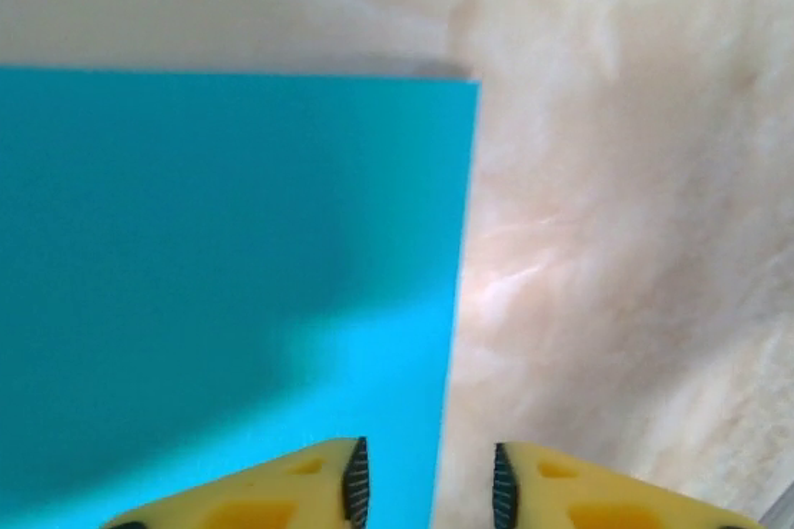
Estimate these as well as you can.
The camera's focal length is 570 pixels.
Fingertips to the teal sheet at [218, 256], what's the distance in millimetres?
About 49 millimeters straight-line.
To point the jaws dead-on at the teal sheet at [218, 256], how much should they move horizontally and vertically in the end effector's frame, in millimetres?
Go 34 millimeters to the left and 34 millimeters up.
